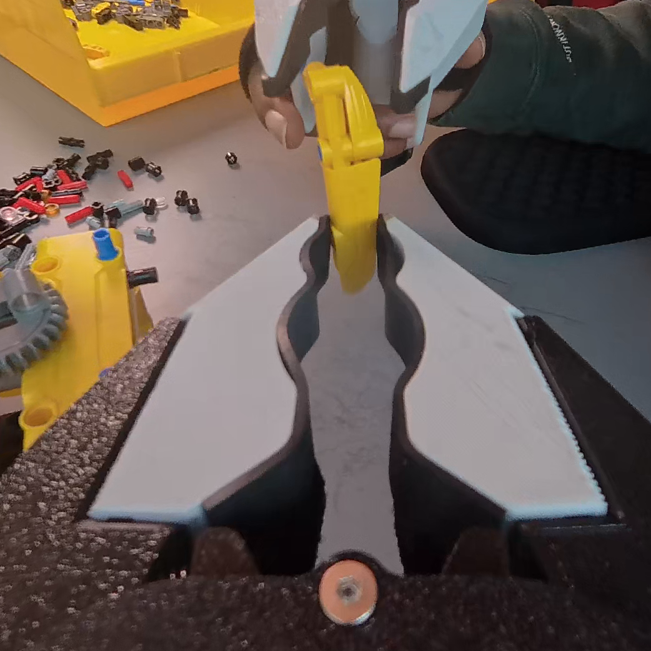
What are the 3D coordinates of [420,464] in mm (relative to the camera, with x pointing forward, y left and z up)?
(72, -14, -19)

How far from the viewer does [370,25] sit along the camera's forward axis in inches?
8.11

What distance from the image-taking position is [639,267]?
0.300 metres

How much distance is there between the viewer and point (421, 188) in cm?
33.9

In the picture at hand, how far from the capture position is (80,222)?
30.1cm

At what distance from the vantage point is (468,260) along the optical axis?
0.973 ft

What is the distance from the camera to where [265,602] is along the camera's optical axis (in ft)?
0.181

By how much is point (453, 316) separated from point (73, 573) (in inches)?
2.72

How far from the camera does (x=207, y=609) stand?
2.17 inches

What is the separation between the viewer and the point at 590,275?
0.962ft

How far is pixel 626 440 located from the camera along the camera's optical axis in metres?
0.072

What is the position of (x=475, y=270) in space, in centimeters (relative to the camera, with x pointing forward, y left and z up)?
(29.2, -9.1, 3.5)

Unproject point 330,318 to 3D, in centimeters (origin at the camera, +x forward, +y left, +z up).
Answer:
(26.5, -0.5, 0.7)
